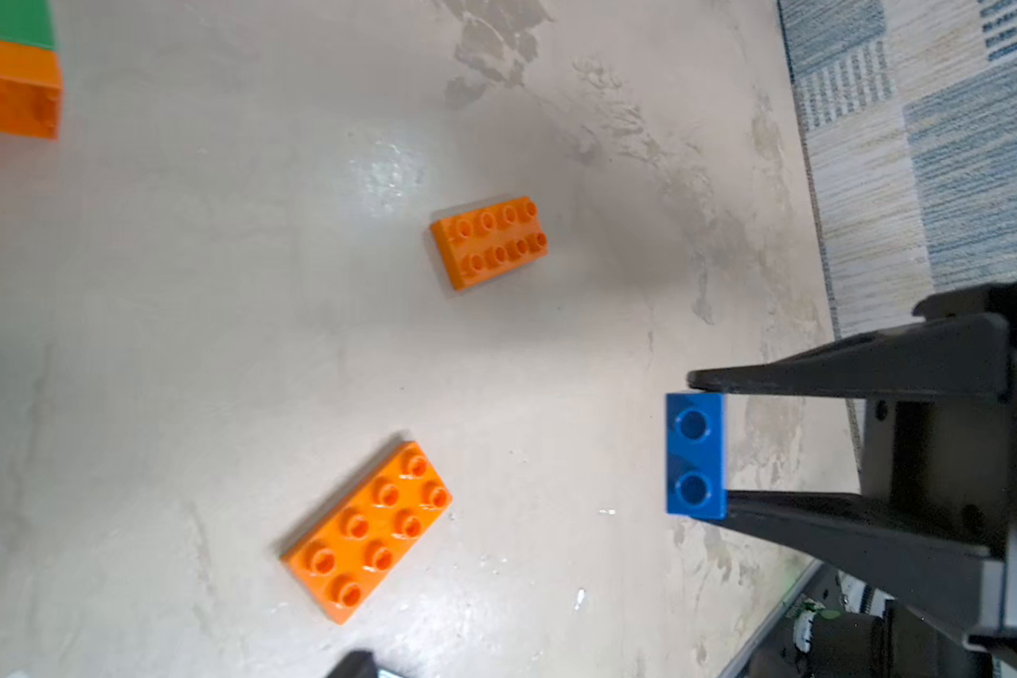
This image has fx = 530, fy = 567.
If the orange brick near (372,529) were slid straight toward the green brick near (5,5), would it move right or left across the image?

Left

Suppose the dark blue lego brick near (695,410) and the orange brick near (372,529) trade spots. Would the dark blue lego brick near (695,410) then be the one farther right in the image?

No

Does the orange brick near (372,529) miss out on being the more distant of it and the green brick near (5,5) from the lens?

No

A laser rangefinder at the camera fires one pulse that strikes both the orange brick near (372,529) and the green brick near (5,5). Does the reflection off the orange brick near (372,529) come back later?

Yes

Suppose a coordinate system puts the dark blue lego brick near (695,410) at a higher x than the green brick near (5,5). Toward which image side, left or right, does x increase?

Right

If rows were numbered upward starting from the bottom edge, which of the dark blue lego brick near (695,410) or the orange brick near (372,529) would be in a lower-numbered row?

The orange brick

